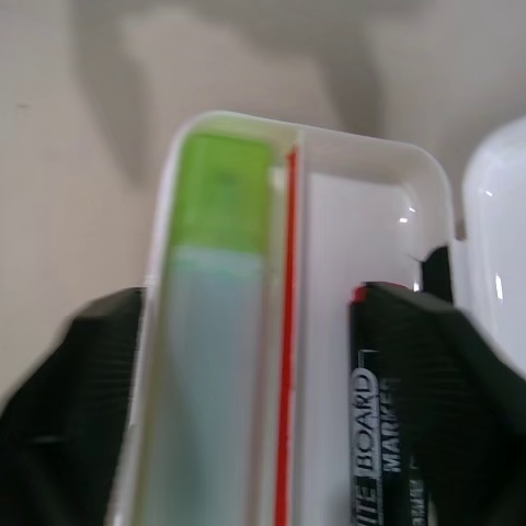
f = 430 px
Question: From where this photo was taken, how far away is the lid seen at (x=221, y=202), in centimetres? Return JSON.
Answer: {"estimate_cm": 13.6}

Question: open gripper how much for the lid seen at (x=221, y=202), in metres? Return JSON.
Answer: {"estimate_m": 0.029}

